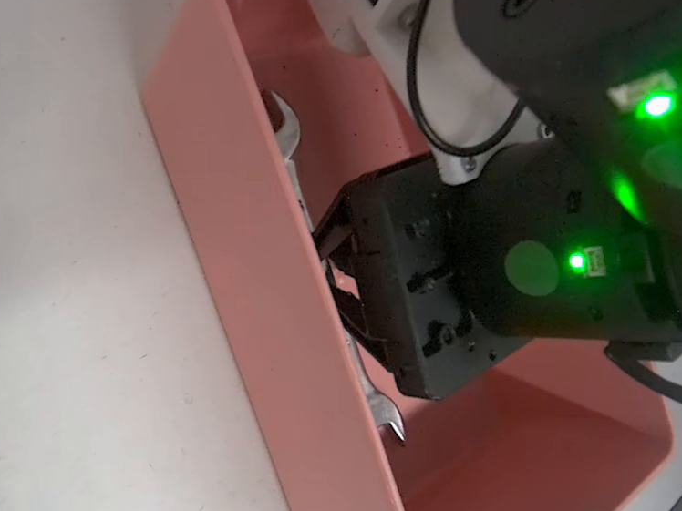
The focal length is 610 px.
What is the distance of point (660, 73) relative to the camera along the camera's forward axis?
0.11 metres

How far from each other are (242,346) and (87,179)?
8.9 centimetres

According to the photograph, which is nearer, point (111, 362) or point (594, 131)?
point (594, 131)

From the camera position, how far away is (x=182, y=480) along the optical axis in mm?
235

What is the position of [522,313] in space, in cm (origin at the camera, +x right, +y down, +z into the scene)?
(5.3, 1.8, 20.1)

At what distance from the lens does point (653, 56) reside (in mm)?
107

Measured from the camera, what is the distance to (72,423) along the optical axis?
8.36 inches

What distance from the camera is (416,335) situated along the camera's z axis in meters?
0.21

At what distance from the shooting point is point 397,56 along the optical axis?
221 millimetres

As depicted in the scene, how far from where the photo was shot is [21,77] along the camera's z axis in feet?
0.73

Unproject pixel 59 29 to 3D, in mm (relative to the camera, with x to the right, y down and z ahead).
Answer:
(-113, -85, 236)

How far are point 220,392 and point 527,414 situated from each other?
0.539 feet

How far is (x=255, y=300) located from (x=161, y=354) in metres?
0.05

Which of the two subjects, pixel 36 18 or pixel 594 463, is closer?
pixel 36 18

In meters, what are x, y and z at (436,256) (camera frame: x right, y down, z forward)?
(0.030, 0.001, 0.219)

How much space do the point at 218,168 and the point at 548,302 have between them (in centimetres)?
11.5

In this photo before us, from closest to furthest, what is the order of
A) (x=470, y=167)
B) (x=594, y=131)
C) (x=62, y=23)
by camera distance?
1. (x=594, y=131)
2. (x=470, y=167)
3. (x=62, y=23)

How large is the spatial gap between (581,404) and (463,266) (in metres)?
0.14

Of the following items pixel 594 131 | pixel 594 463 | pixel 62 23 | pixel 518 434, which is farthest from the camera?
pixel 518 434

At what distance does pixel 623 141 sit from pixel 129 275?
179mm

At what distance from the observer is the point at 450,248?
0.22m

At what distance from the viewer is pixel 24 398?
0.20 m
